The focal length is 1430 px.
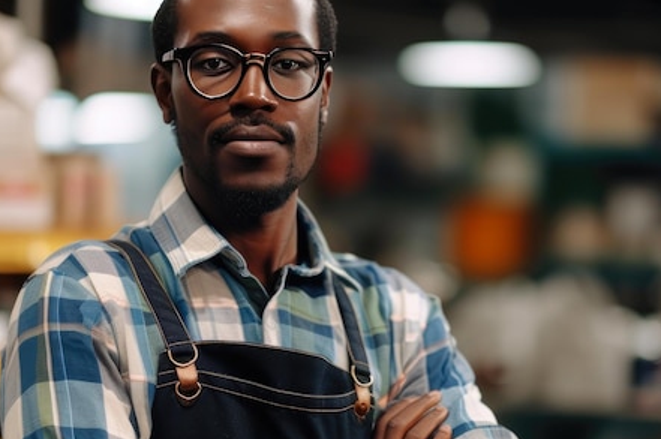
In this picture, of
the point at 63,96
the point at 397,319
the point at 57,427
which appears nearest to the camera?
the point at 57,427

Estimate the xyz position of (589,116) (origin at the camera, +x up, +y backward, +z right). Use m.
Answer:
(0.70, -9.70, 1.76)

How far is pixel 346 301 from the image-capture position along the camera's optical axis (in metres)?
2.04

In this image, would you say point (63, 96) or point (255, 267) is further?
point (63, 96)

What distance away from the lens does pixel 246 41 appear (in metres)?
1.89

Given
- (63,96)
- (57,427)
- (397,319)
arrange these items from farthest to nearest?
(63,96), (397,319), (57,427)

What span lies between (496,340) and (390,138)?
4.12 meters

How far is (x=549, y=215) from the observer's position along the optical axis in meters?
9.50

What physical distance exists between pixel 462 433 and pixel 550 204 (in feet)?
25.0

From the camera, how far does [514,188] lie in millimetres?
10595

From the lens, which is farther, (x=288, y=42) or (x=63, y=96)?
(x=63, y=96)

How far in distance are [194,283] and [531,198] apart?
8.76m

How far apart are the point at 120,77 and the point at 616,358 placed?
118 inches

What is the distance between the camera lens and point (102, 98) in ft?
27.9

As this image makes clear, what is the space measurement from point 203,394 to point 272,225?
28 cm

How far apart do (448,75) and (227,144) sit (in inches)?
363

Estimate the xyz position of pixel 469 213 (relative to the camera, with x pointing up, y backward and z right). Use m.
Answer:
(0.05, -11.04, 1.08)

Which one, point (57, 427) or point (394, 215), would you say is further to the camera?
point (394, 215)

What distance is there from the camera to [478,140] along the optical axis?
37.1 feet

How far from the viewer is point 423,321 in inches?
83.1

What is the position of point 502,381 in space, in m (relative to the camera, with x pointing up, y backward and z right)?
(-0.84, -7.43, 0.90)

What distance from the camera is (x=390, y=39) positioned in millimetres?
12116

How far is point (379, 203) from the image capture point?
1191 cm
